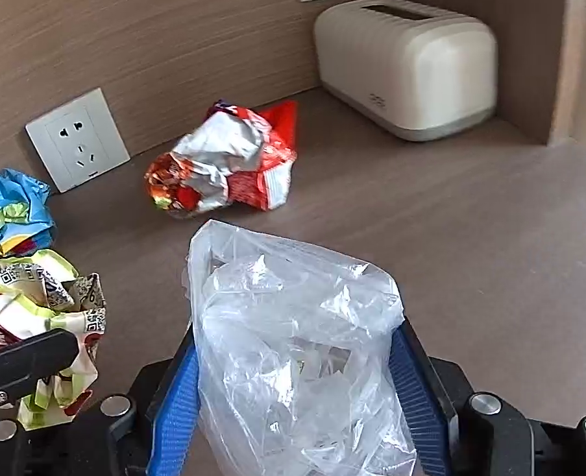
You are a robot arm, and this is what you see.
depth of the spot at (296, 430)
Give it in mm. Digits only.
105
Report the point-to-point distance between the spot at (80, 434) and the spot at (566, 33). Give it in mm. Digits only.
341
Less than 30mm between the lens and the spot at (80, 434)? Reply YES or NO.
NO.
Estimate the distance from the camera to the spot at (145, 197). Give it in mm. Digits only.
327
